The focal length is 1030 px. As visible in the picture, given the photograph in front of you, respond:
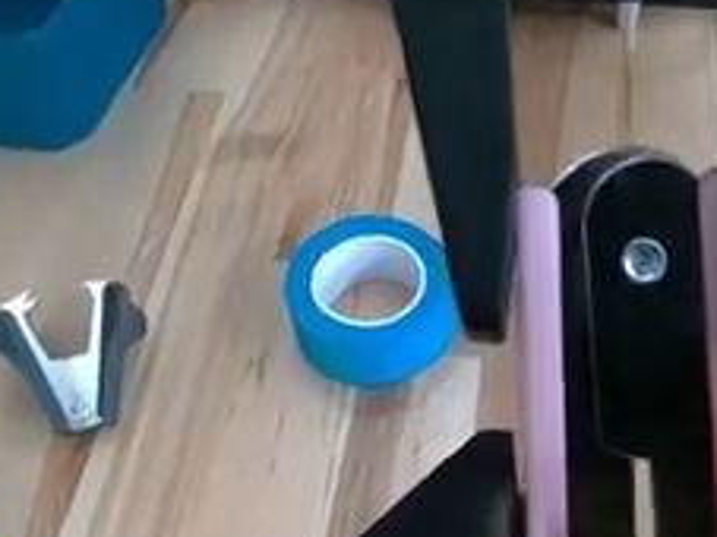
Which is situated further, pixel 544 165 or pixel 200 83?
pixel 200 83

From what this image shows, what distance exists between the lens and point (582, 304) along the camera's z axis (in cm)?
9.2

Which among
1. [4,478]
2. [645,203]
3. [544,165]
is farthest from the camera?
[544,165]

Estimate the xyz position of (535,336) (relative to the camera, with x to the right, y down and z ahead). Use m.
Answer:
(0.016, 0.006, 0.090)

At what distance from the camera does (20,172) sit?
18.72 inches

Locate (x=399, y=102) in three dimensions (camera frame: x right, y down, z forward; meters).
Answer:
(0.021, -0.077, 0.481)

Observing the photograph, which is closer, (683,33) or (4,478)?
(4,478)

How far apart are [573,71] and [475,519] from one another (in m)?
0.427

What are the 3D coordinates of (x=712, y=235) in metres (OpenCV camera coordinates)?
(0.032, -0.003, 0.088)

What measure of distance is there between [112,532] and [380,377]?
10.3 cm

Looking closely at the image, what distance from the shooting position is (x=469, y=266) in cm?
9.0

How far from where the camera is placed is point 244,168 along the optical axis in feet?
1.519

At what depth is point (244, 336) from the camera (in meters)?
0.404

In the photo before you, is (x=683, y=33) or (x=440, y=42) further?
(x=683, y=33)

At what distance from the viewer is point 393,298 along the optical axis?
0.406m

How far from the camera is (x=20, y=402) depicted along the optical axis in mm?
396

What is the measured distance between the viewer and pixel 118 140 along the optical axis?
0.481 metres

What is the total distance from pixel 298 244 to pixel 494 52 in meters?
0.342

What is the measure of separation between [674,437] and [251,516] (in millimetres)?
282

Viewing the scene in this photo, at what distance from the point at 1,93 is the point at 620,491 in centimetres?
41.0

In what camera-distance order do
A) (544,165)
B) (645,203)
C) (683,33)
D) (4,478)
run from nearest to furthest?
1. (645,203)
2. (4,478)
3. (544,165)
4. (683,33)

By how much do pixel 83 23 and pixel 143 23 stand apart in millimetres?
58

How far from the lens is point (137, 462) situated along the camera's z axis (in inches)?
14.73
